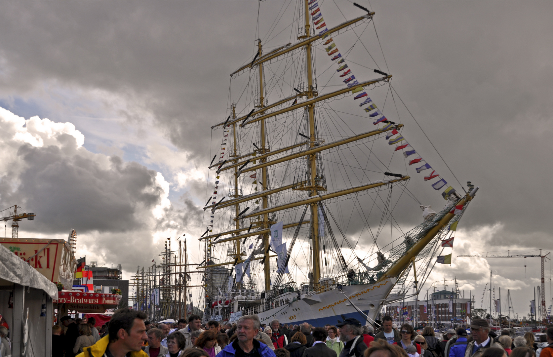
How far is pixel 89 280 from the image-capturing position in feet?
104

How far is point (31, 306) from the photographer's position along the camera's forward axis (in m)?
9.81

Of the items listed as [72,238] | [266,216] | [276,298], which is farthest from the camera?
[266,216]

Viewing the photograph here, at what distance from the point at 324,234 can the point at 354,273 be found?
7419 millimetres

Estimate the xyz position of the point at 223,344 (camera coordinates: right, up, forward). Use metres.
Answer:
(-0.79, -2.51, 7.58)

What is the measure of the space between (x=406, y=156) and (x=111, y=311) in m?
21.9

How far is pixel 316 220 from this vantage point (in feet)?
129

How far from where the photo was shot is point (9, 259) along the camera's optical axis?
6.35 m

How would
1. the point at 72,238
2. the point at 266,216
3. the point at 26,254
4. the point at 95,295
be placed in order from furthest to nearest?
the point at 266,216, the point at 72,238, the point at 95,295, the point at 26,254

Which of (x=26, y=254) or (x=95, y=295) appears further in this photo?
(x=95, y=295)

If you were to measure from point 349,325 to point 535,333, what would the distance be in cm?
5510

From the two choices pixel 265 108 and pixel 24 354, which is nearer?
pixel 24 354

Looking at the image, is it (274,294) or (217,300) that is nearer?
(274,294)

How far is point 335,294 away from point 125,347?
94.5ft

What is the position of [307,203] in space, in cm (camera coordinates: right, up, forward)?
(249, -200, 3981)

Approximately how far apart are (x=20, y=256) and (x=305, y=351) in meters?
7.42

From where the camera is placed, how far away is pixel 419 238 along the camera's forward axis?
29547 millimetres

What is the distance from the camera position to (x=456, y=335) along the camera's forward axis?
9.18 metres

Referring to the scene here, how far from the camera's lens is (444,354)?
9.53m

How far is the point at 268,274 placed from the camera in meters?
54.8

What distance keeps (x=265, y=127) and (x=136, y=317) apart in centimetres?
5561

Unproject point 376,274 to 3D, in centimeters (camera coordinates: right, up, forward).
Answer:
(627, -601, 3133)

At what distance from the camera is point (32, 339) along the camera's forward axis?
9.69m
